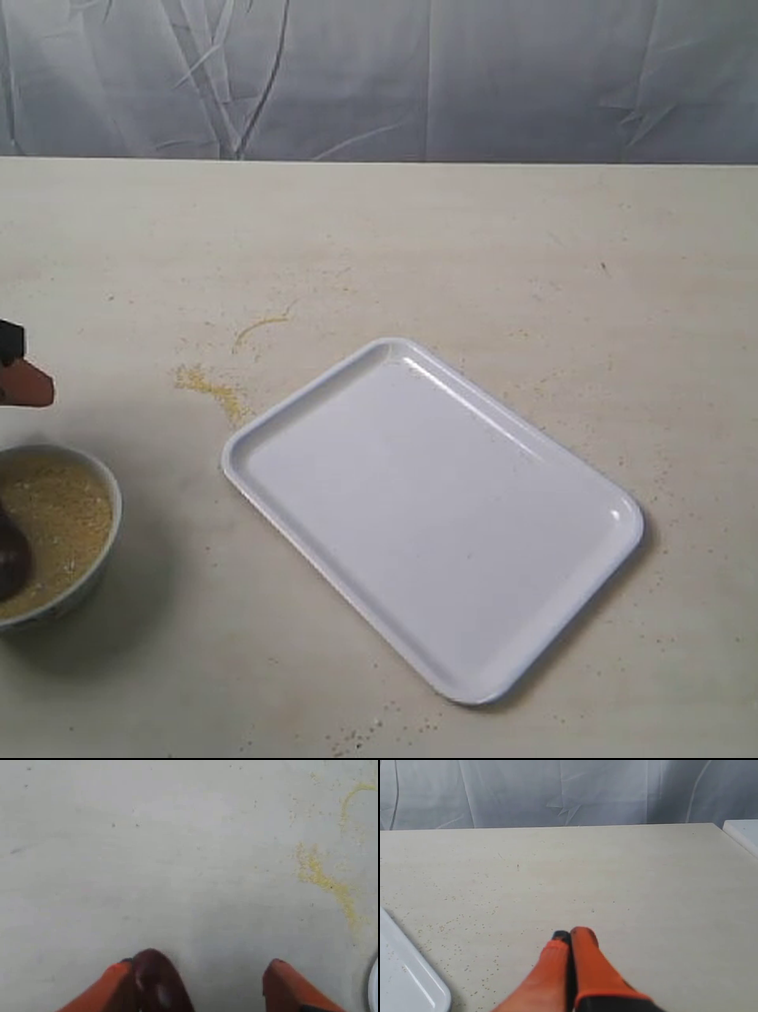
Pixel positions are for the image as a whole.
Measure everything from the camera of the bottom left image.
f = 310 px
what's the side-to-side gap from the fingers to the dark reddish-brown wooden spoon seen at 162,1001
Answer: left: 17mm
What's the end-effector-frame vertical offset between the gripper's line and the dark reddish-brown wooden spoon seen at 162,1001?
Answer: down: 6mm
